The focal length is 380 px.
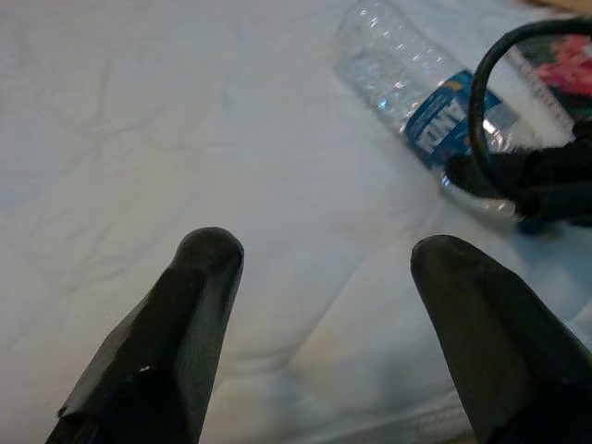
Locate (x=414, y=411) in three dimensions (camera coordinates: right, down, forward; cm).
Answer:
(7.0, 11.3, 22.8)

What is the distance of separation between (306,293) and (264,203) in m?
0.07

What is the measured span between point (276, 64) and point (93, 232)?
0.675 feet

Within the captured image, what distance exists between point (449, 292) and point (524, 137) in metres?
0.21

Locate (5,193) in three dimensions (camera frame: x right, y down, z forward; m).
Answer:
(-0.201, -0.021, 0.255)

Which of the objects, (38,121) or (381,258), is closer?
(381,258)

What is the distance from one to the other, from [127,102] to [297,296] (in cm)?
21.7

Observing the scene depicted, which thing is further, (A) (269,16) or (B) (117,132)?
(A) (269,16)

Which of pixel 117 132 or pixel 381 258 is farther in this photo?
pixel 117 132

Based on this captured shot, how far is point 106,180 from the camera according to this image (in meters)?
0.26

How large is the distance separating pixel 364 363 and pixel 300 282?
6.0 cm

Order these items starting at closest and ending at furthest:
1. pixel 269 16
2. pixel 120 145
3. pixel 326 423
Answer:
pixel 326 423 < pixel 120 145 < pixel 269 16

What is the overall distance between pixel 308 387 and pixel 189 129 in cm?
20.3

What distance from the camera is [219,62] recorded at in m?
0.34

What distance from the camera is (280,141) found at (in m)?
0.28

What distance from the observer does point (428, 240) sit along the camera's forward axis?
10.3cm

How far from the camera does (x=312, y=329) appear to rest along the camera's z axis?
219 mm

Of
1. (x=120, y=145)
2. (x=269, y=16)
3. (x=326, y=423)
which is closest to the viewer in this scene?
(x=326, y=423)

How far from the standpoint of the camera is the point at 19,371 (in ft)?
0.68

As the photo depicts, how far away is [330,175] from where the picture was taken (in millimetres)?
263

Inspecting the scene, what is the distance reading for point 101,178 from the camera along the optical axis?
0.26 meters

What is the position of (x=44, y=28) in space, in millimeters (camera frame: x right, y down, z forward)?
(-254, -196, 371)

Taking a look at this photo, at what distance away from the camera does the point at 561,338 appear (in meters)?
0.06
